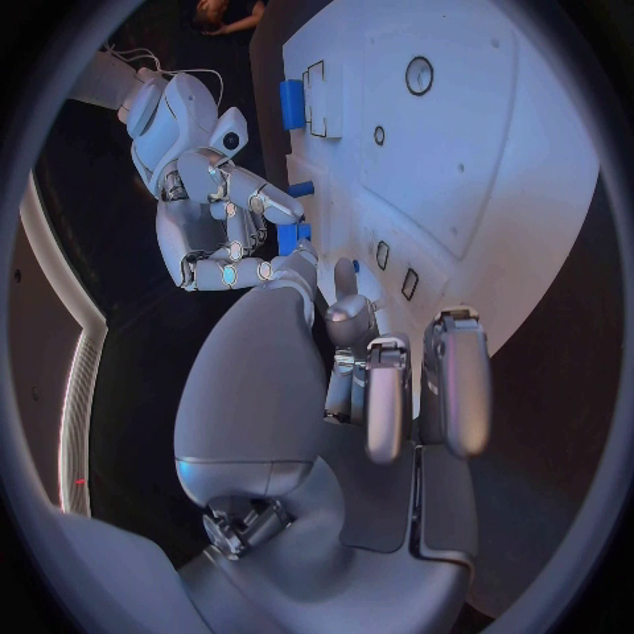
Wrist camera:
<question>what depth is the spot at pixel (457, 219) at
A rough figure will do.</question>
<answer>Approximately 3 inches</answer>
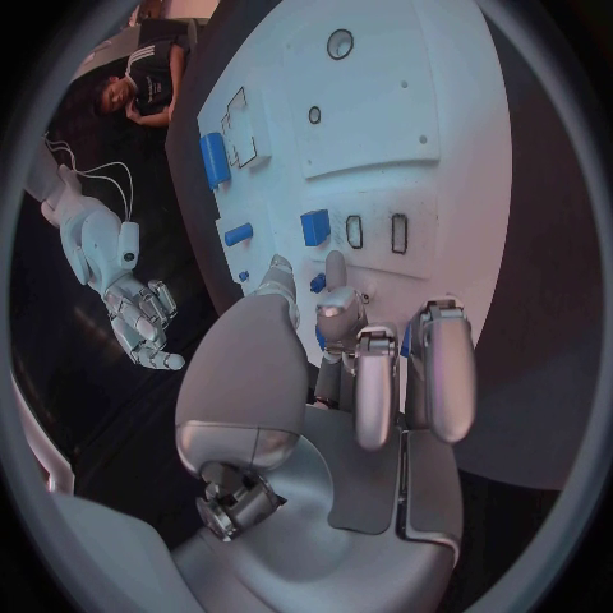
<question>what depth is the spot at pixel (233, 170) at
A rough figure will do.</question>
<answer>Approximately 8 inches</answer>
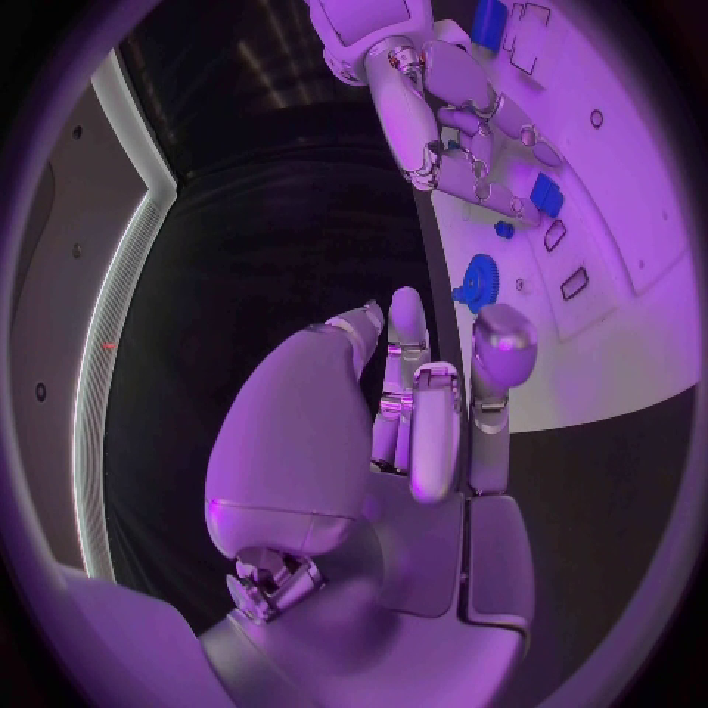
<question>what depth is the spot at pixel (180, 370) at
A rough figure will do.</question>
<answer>Approximately 22 inches</answer>
